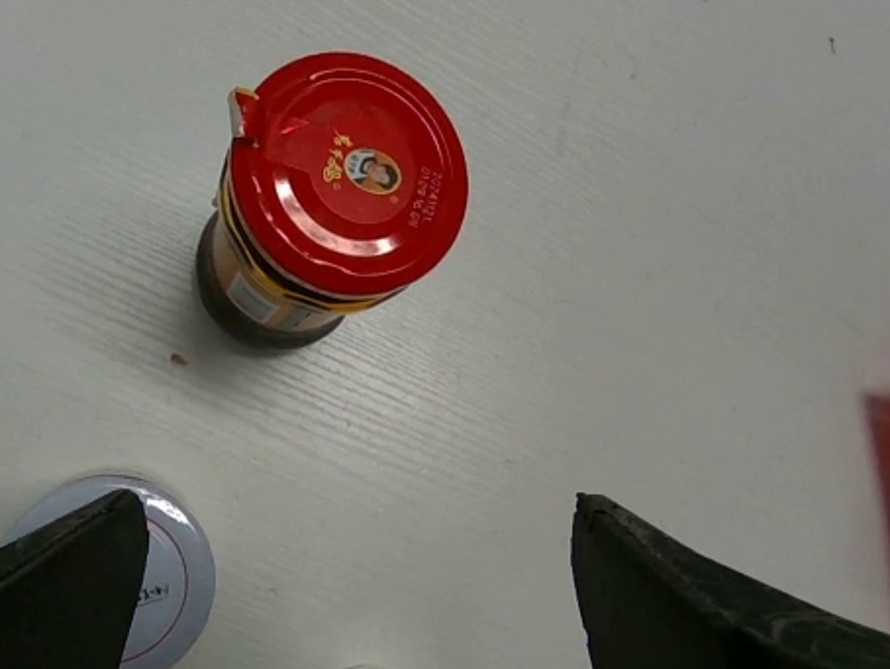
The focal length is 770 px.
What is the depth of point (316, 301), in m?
0.22
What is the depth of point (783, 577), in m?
0.41
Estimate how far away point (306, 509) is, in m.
0.33
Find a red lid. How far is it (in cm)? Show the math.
Position in the image: (347, 155)
Edges: (349, 53), (349, 295)
Apparent span = 295 - 53 = 242 px
True span ≈ 6.5 cm
Distance from the camera = focal length * true span / apparent span = 770 * 6.5 / 242 = 20.7 cm
